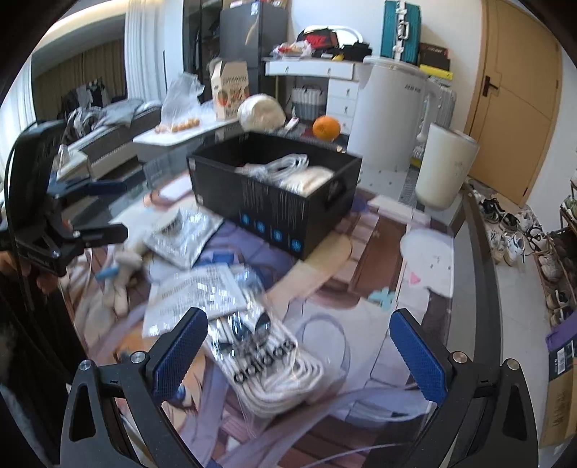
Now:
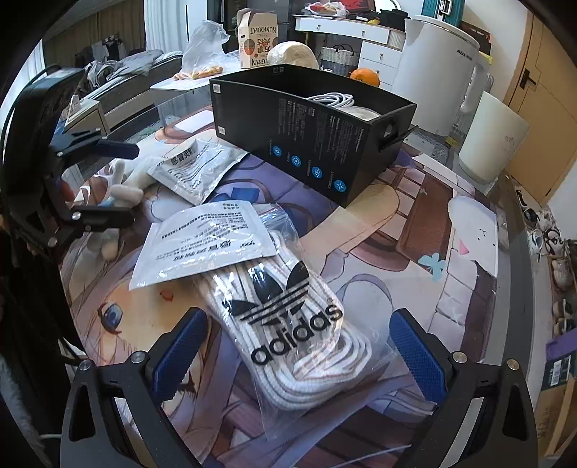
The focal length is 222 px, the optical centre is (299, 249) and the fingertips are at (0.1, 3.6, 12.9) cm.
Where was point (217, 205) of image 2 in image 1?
[201, 269]
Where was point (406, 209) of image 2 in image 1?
[358, 254]
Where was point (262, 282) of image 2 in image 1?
[238, 327]
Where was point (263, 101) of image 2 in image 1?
[229, 179]
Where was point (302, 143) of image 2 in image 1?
[263, 213]
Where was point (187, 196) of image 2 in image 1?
[177, 262]
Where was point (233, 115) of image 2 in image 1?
[208, 188]
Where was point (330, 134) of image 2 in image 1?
[282, 206]
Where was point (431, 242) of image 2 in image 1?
[381, 279]
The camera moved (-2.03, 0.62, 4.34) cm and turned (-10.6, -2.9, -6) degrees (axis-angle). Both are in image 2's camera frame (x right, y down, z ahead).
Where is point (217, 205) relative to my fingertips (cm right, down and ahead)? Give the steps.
Same point in image 1: (201, 269)
Lens distortion: too large to triangulate
Estimated depth ≈ 14.4 cm
Right of the camera ≈ -5.7 cm
Down from the camera ≈ -3.1 cm
From the fingertips = (right, down, depth) - fingertips = (-5.7, -3.1, 14.4) - (0.1, 3.6, 12.9) = (-5.8, -6.7, 1.5) cm
If I closed now, would that point be between the fingertips? no
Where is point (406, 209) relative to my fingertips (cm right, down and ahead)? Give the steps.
Same point in image 1: (358, 254)
Lens distortion: too large to triangulate
Estimated depth ≈ 17.7 cm
Right of the camera ≈ 9.5 cm
Down from the camera ≈ -3.5 cm
From the fingertips = (right, down, depth) - fingertips = (9.5, -3.5, 17.7) - (0.1, 3.6, 12.9) = (9.4, -7.1, 4.8) cm
If I closed now, would that point be between the fingertips? no
